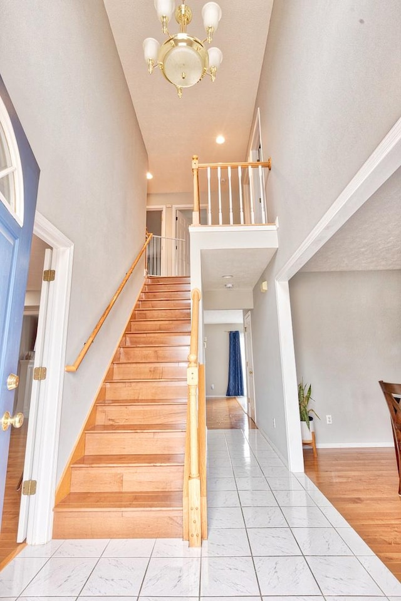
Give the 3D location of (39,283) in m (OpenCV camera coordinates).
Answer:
(-2.52, -0.26, 4.75)

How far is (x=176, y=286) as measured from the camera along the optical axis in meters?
5.22

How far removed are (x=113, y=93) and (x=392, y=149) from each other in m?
3.45

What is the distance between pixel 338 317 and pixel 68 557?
3.99 metres

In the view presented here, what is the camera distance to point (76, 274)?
252cm

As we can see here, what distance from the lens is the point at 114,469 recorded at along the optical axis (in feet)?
7.40

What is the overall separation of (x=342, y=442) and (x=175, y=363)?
8.62 feet

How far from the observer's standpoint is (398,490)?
2.72 metres

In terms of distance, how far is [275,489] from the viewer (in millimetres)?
2693

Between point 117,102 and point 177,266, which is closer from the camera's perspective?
point 117,102

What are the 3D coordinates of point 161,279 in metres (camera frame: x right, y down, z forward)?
(-0.71, -0.39, 5.62)

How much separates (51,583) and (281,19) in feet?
16.2

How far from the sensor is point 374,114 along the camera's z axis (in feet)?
4.68

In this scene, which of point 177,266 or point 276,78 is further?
point 177,266

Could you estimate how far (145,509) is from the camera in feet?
6.48

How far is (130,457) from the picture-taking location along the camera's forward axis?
240 cm

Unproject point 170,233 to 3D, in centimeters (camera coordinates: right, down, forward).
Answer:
(-71, -158, 714)

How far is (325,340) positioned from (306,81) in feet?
10.3

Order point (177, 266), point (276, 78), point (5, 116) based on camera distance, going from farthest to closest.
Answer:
1. point (177, 266)
2. point (276, 78)
3. point (5, 116)

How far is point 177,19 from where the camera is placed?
2398 mm

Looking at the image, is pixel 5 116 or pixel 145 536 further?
pixel 145 536

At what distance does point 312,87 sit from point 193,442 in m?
2.66

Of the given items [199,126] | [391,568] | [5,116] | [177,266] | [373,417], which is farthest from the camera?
[177,266]
